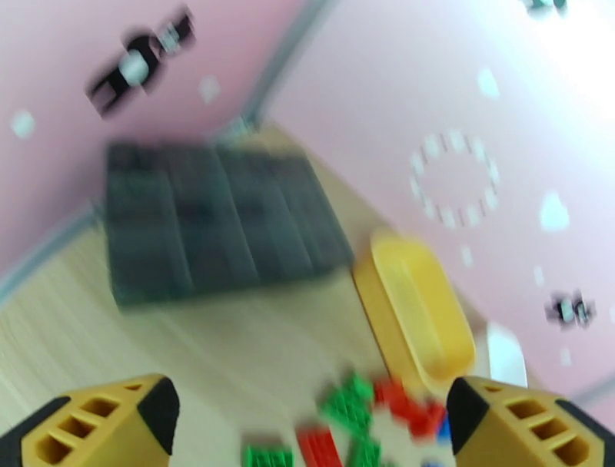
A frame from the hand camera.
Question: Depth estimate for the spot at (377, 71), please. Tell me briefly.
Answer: It's 48.1 cm away.

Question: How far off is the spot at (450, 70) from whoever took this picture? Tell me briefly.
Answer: Maybe 42.7 cm.

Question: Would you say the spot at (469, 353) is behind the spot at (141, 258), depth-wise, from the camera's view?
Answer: yes

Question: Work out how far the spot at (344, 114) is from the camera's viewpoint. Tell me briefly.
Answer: Somewhere near 55.0 cm.

